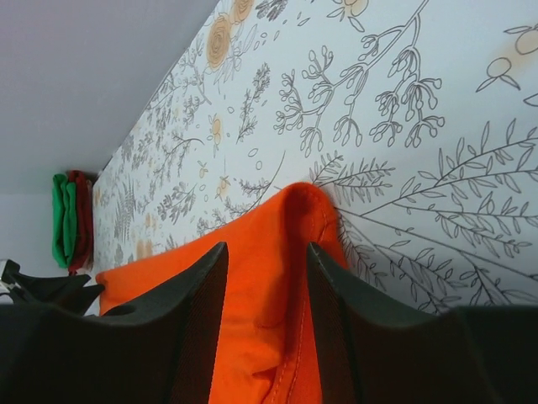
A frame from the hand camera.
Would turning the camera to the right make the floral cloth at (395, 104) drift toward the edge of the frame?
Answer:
no
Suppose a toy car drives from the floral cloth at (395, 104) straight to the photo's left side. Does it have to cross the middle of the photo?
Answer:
yes
